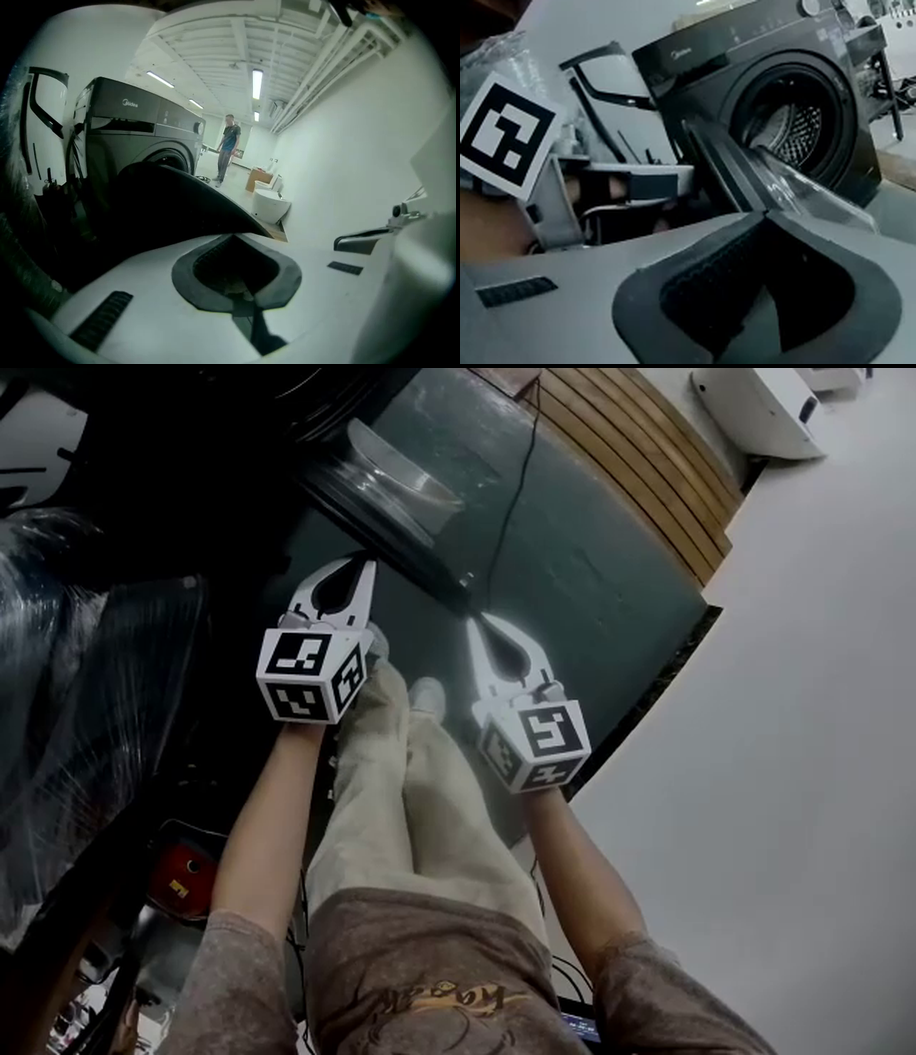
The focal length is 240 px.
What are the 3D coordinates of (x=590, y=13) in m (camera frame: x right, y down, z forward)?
(-0.800, -1.129, 1.472)

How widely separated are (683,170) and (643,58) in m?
0.393

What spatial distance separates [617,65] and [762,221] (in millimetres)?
1393

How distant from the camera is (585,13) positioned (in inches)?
57.72

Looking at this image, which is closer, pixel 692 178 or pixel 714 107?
pixel 692 178

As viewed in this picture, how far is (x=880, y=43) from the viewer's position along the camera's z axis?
0.874 metres

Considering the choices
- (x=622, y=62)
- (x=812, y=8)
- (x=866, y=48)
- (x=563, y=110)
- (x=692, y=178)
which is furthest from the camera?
(x=622, y=62)

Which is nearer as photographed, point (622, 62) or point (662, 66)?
point (662, 66)

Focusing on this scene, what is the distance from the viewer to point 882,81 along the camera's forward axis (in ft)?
4.938

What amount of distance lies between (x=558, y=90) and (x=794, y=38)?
715 millimetres

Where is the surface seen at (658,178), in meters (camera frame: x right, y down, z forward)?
(-0.024, -0.002, 0.203)

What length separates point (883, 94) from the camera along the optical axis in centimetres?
146.5

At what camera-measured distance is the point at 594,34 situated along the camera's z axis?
154.1cm

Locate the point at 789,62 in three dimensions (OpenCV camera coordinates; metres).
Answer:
(0.253, -0.302, 0.519)

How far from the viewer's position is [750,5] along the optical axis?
0.450 meters

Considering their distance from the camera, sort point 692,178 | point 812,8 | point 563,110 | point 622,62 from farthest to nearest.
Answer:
1. point 622,62
2. point 812,8
3. point 692,178
4. point 563,110

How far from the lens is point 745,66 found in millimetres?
508

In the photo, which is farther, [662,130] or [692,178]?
[662,130]

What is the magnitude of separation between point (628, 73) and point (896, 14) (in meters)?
3.645

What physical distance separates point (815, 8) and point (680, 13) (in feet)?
4.975

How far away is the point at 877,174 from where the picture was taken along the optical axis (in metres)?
0.749

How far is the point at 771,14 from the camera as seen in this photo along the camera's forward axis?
0.461 metres

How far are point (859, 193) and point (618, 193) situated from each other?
0.875 meters
